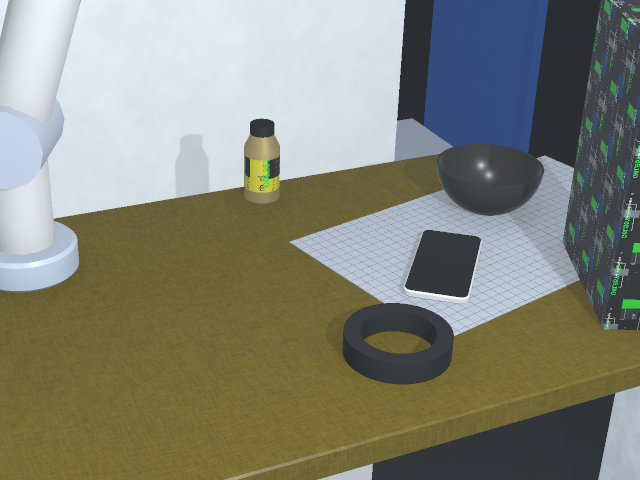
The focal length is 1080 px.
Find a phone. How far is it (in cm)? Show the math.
Position in the image: (443, 267)
Edge pixels: (412, 261), (475, 271)
Size in the image = √((475 - 412)² + (271 - 261)²) = 64 px
Actual size ≈ 7.1 cm
Depth = focal length · actual size / size in the image = 1080 · 7.1 / 64 = 119.8 cm
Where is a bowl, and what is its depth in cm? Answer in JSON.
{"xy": [489, 172], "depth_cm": 139.5}
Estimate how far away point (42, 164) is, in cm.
108.3
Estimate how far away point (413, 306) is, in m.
1.092
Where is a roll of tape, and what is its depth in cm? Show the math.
Position in the image: (395, 362)
Edge pixels: (343, 343), (452, 343)
Size in the image = 452 - 343 = 109 px
Actual size ≈ 10.5 cm
Depth = focal length · actual size / size in the image = 1080 · 10.5 / 109 = 104.0 cm
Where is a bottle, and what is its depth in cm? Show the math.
Position in the image: (261, 163)
Edge pixels: (261, 119), (261, 202)
Size in the image = 202 - 119 = 83 px
Actual size ≈ 10.4 cm
Depth = focal length · actual size / size in the image = 1080 · 10.4 / 83 = 135.3 cm
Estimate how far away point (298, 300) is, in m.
1.143
